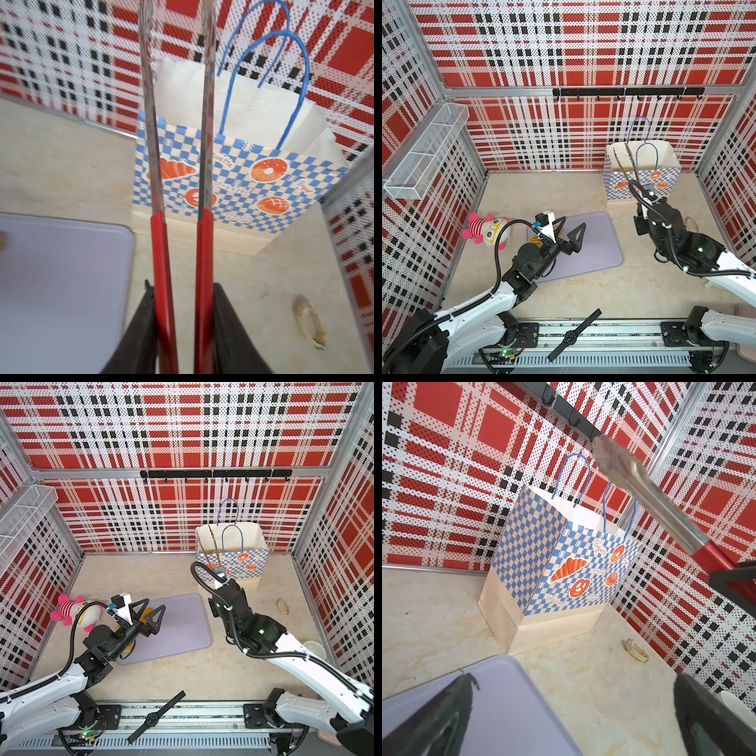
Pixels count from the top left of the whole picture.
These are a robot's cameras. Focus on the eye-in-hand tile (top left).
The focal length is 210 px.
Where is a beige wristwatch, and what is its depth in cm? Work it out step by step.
Location: (308, 320)
Edge pixels: (297, 327), (320, 318)
Apparent size = √((320 - 297)² + (327 - 318)²) = 25 px
True size ≈ 4.6 cm
Distance = focal length × true size / apparent size = 210 × 4.6 / 25 = 38.6 cm
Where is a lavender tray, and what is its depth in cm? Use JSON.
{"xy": [42, 291], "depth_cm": 34.1}
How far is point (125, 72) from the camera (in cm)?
54.5
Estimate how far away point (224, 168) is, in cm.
27.7
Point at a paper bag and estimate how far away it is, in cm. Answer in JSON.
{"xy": [236, 181], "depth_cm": 29.3}
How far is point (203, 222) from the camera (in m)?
0.085
